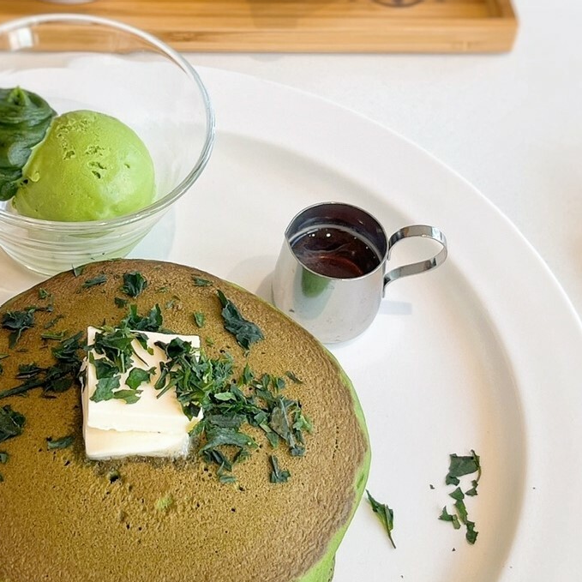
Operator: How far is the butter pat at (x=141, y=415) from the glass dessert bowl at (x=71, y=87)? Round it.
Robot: roughly 18 centimeters
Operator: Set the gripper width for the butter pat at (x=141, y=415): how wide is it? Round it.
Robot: roughly 3 centimeters
